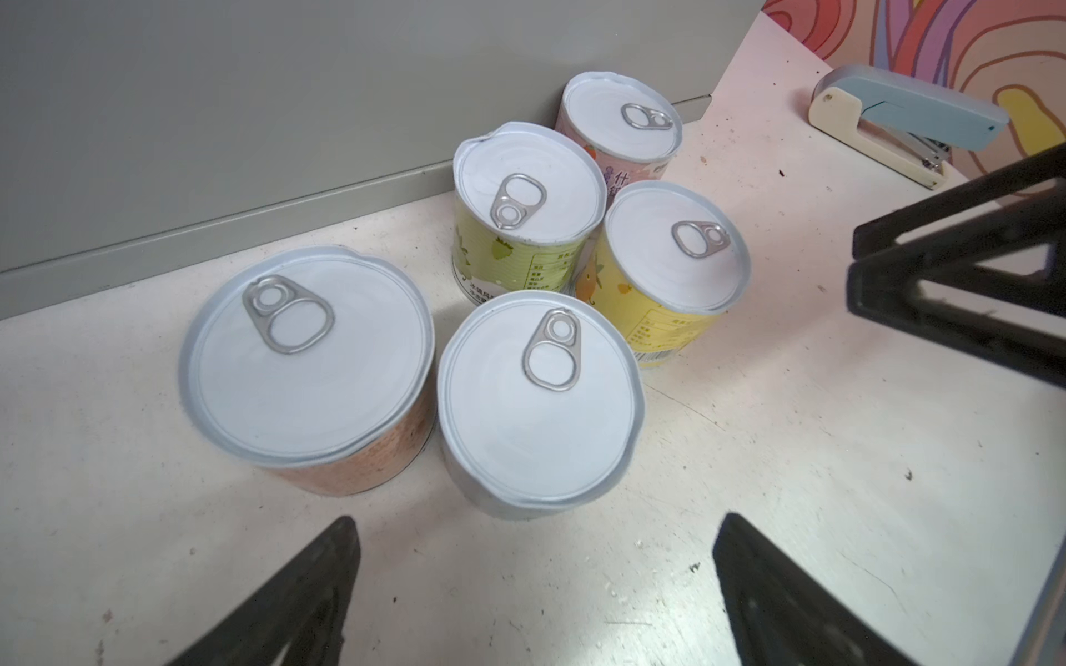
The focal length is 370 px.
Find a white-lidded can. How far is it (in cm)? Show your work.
Pixel: (538, 380)
Edge pixels: (525, 291), (556, 511)
Apparent size = sqrt((556 - 525)^2 + (511 - 291)^2) = 222 px
Real size: about 7.4 cm
Distance = focal length * real size / apparent size = 370 * 7.4 / 222 = 12.3 cm
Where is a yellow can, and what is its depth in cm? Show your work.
Pixel: (668, 269)
Edge pixels: (609, 210), (711, 322)
Apparent size = sqrt((711 - 609)^2 + (322 - 210)^2) = 151 px
Real size: about 6.8 cm
Distance = focal length * real size / apparent size = 370 * 6.8 / 151 = 16.7 cm
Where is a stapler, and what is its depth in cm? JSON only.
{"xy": [901, 119], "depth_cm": 35.3}
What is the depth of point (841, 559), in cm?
18.9
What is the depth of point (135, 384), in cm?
16.0
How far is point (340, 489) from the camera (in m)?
0.142
